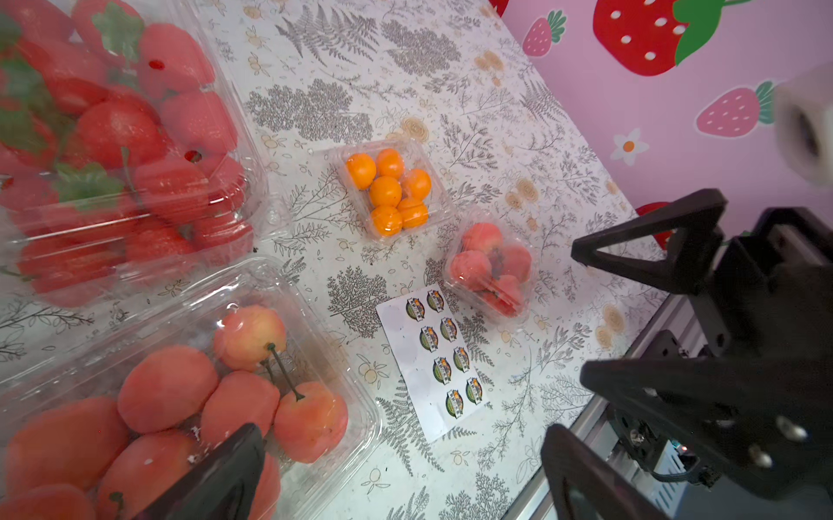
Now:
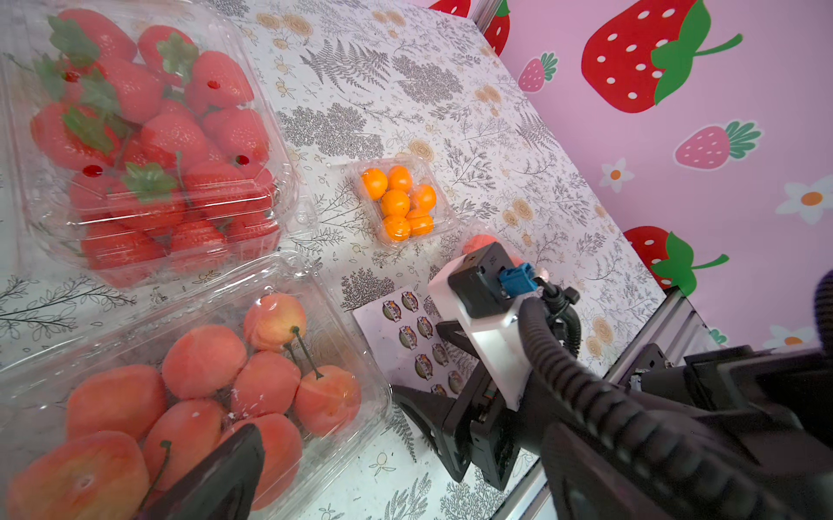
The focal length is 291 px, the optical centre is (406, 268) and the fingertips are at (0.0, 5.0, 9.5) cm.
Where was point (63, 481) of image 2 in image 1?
out of view
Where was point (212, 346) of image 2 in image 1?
[174, 373]
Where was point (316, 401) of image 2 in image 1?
[296, 425]
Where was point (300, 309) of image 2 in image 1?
[277, 321]
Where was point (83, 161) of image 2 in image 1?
[11, 164]
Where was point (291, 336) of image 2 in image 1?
[267, 354]
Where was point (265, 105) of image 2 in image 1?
[227, 86]
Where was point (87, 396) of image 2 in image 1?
[28, 442]
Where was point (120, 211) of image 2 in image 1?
[58, 224]
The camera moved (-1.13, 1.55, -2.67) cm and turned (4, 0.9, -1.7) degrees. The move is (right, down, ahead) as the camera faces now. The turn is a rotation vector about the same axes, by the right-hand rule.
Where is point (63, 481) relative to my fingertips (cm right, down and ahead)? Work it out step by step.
In image 1: out of view, so can't triangulate
Depth ~ 12.7 cm
Right of the camera ~ -15.1 cm
Down from the camera ~ 8.7 cm
From the fingertips = (right, down, depth) - fingertips = (-15.1, 8.7, 12.7) - (0.0, 5.0, 9.5) = (-15.1, 3.7, 3.2) cm
Would the fingertips close on that exact spot? no
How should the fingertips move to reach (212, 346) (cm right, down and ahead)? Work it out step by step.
In image 1: (174, 373)
Lens distortion: small
Without the rotation = (174, 373) rotated by (-4, -0.9, 1.7) degrees = (156, 391)
Shift in x = 156 - 212 = -56 px
Pixels from centre = 156 - 406 = -250 px
Depth = (focal length * move right - pixels from centre * move ahead) / shift = (291 * (-1.13) - (-250) * (-2.67)) / (-56) = (-328.83 - 667.5) / (-56) = -996.33 / (-56) = 17.8 cm
Right of the camera ~ -11.8 cm
Down from the camera ~ 4.4 cm
From the fingertips = (right, down, depth) - fingertips = (-11.8, 4.4, 17.8) - (0.0, 5.0, 9.5) = (-11.8, -0.6, 8.3) cm
Would the fingertips close on that exact spot? no
